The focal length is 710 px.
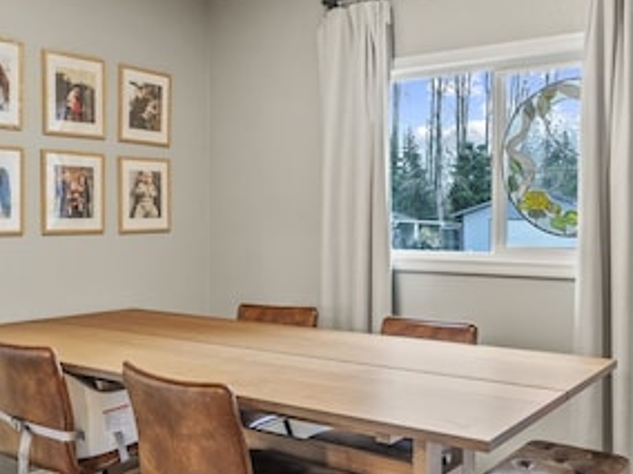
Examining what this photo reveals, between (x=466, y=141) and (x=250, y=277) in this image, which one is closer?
(x=466, y=141)

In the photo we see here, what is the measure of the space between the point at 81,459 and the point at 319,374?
90cm

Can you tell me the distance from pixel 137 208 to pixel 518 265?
2108 millimetres

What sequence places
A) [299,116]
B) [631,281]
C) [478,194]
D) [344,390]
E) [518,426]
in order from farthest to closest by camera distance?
[299,116] → [478,194] → [631,281] → [344,390] → [518,426]

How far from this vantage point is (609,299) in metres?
2.76

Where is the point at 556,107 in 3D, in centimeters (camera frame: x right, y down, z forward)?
(109, -59, 308)

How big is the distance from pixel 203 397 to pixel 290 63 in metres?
2.54

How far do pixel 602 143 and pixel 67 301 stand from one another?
2666mm

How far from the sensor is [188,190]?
432 centimetres

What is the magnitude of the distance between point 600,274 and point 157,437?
177cm

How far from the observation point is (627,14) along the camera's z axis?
8.70ft

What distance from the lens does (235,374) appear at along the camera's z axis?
2242mm

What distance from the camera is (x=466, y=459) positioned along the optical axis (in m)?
2.17

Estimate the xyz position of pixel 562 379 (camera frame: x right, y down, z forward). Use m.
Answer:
(0.74, 0.43, 2.04)

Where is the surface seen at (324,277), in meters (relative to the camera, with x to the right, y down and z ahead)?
(0.06, 0.21, 3.68)

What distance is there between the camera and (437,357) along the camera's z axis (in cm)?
243

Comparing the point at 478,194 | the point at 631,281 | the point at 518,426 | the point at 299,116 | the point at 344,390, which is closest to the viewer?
the point at 518,426

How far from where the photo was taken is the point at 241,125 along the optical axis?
4247 mm

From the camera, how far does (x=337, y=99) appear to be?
3655 millimetres

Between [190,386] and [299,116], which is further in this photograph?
[299,116]

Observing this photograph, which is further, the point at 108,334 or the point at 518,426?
the point at 108,334

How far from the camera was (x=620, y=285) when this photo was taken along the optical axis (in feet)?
8.73

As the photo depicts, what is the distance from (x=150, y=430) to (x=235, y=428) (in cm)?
35
